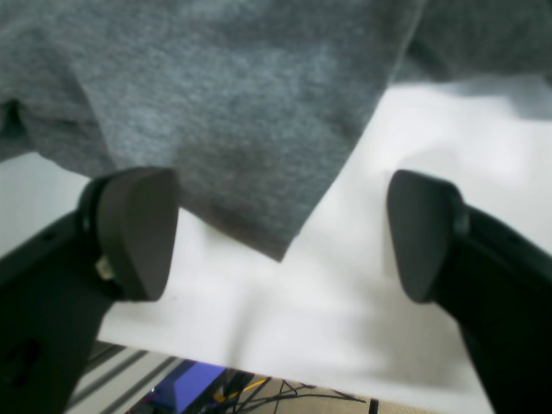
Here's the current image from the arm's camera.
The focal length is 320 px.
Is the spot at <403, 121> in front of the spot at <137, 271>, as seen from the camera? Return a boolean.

false

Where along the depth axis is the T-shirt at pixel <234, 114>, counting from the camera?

around 12.8 centimeters

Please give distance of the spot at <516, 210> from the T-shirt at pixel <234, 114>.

around 10.8 centimeters

